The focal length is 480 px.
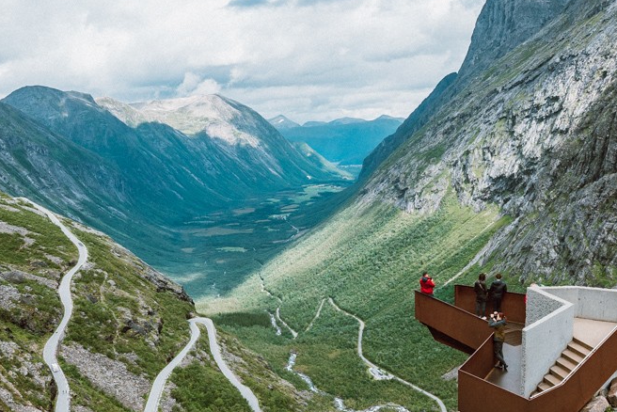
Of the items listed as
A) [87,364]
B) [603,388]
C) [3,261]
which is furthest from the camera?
[3,261]

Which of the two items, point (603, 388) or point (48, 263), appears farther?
point (48, 263)

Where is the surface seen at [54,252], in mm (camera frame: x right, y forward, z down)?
(-40486, 78115, 7849)

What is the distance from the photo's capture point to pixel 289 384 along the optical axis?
7566 cm

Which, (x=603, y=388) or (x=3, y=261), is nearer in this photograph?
(x=603, y=388)

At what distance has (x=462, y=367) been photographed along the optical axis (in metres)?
16.2

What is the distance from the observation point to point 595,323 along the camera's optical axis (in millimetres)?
19013

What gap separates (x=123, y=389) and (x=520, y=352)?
46172mm

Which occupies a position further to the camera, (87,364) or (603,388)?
(87,364)

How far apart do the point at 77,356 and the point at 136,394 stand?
790cm

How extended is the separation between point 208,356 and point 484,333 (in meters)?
56.9

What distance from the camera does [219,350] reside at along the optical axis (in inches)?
2841

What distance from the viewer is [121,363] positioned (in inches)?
2166

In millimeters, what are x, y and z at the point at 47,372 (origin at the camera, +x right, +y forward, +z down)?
(-25124, 46133, 16311)

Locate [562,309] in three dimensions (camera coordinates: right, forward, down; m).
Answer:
(9.02, 16.55, 3.73)

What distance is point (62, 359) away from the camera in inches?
1964

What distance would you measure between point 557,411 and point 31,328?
179 feet

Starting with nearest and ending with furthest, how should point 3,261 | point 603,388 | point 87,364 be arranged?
1. point 603,388
2. point 87,364
3. point 3,261

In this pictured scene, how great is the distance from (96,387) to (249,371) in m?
25.4

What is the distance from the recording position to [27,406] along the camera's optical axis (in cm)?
3980

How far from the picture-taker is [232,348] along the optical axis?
76554mm

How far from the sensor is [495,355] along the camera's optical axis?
16.5 m

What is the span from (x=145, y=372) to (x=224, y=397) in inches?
382
